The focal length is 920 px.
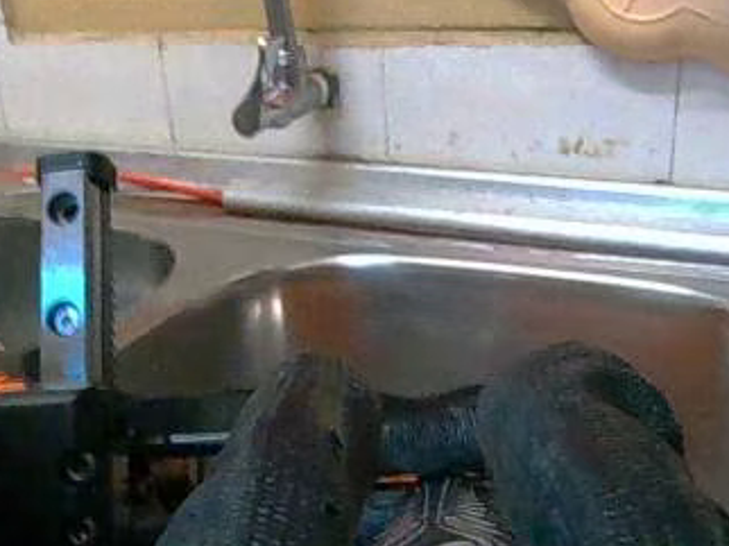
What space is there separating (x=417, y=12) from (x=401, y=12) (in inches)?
0.45

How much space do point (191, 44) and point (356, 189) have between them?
17.9 cm

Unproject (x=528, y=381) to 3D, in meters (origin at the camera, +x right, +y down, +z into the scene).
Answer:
(0.016, 0.011, 0.088)

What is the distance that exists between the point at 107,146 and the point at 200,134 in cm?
9.1

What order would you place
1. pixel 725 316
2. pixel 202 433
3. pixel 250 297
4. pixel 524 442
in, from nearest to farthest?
pixel 524 442
pixel 202 433
pixel 725 316
pixel 250 297

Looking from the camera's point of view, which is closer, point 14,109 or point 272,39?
point 272,39

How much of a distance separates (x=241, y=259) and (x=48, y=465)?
42.8cm

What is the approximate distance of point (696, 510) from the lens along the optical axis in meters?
0.069

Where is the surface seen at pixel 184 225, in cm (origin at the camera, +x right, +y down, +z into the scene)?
(-12.4, -3.2, 62.4)

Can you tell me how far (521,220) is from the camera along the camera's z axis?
0.550 meters

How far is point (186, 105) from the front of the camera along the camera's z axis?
2.281 ft

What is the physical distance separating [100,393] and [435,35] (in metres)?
0.478

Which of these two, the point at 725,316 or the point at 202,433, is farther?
the point at 725,316

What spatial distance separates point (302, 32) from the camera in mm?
631

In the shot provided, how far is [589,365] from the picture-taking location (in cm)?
9.0

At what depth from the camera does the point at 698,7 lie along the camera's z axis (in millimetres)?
483

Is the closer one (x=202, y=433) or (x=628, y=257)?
(x=202, y=433)

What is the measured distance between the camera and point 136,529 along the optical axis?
14.4 centimetres

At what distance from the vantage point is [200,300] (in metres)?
0.526

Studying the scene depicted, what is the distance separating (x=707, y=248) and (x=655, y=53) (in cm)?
11.1

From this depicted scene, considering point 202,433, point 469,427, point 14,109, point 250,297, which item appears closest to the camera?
point 469,427

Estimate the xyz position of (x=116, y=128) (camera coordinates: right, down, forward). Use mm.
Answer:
(-202, -117, 736)

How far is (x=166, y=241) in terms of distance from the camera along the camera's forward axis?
0.607 meters
